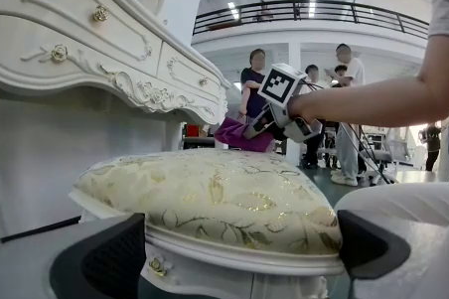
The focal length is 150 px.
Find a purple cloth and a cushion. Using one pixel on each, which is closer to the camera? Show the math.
Purple cloth: at (229, 132), depth ≈ 38.0 cm
Cushion: at (242, 200), depth ≈ 9.1 cm
Depths: 9.1 < 38.0
Answer: cushion
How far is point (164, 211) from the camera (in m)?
0.087
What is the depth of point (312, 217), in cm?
8.0
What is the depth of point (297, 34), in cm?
244.8
